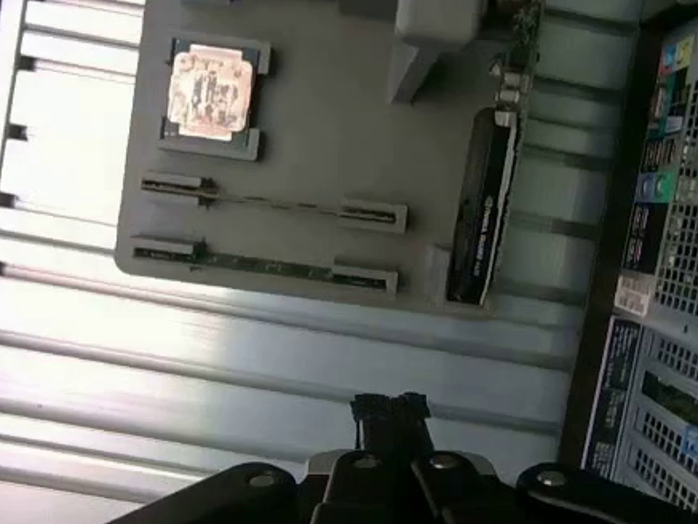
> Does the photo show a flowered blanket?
no
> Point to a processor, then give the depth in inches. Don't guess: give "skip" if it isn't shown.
(216, 91), 13.2 in
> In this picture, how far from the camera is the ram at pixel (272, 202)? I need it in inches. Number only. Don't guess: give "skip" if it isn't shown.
13.7
